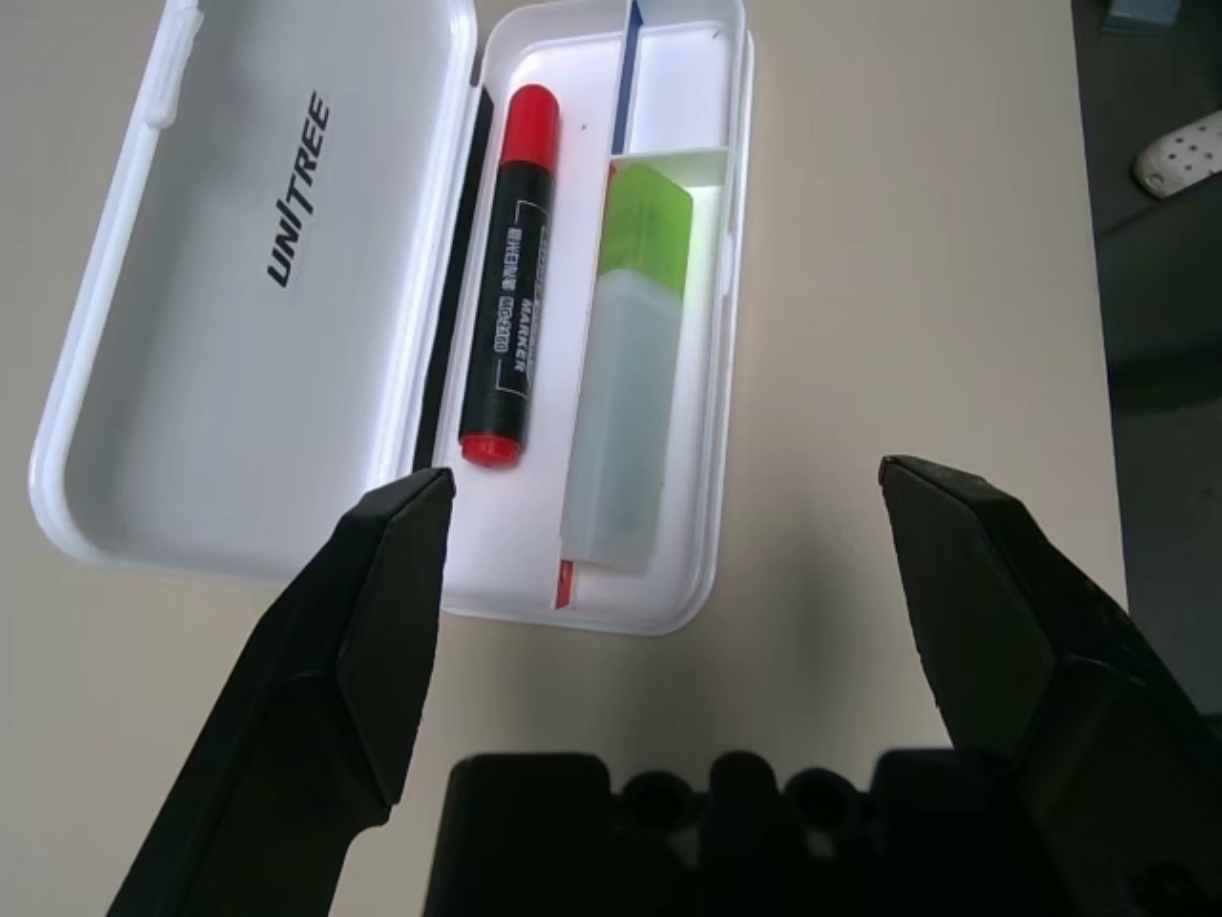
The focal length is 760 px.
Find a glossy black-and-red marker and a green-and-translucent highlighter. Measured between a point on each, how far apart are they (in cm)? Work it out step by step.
Glossy black-and-red marker: pixel (505, 287), depth ≈ 21.8 cm
Green-and-translucent highlighter: pixel (627, 384), depth ≈ 19.9 cm
Difference in the image plane ≈ 4.6 cm
Depth difference = 21.8 − 19.9 = 1.9 cm
Distance = √(difference in the image plane² + depth difference²) = √(4.6² + 1.9²) = 5.0 cm
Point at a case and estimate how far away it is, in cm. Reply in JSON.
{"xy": [676, 107], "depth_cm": 23.7}
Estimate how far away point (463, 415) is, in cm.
21.3
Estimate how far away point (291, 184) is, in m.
0.19
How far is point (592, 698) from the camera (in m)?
0.20
